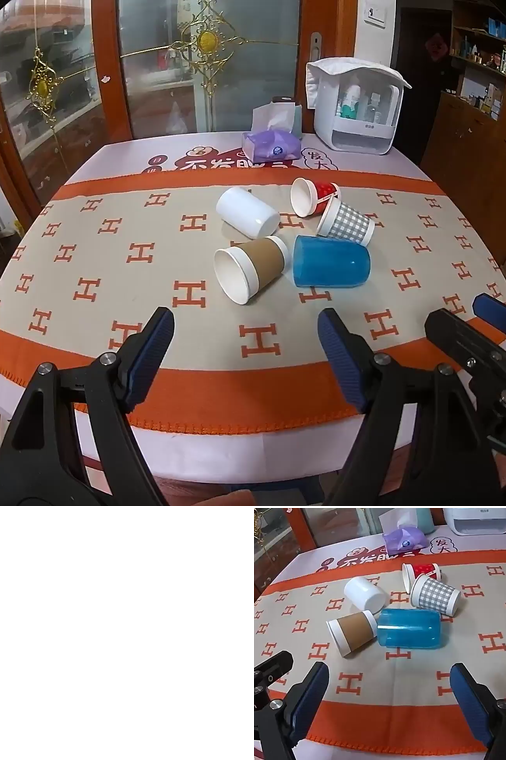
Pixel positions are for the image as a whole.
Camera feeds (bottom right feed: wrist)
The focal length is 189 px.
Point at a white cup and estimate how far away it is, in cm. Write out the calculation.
Pixel: (365, 593)
Edge pixels: (357, 607), (374, 584)
Span in the image = √((374 - 357)² + (607 - 584)²) = 29 px
Real span ≈ 6.5 cm
Depth = focal length × real span / span in the image = 189 × 6.5 / 29 = 42.4 cm
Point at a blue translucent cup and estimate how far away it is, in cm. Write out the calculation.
Pixel: (409, 632)
Edge pixels: (377, 628), (441, 628)
Span in the image = 441 - 377 = 64 px
Real span ≈ 10.7 cm
Depth = focal length × real span / span in the image = 189 × 10.7 / 64 = 31.6 cm
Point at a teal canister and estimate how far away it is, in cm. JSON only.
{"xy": [424, 516], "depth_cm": 64.7}
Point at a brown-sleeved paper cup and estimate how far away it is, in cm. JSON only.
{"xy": [353, 631], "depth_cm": 33.6}
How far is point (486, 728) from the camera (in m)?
0.064
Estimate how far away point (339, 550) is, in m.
0.786
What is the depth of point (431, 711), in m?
0.254
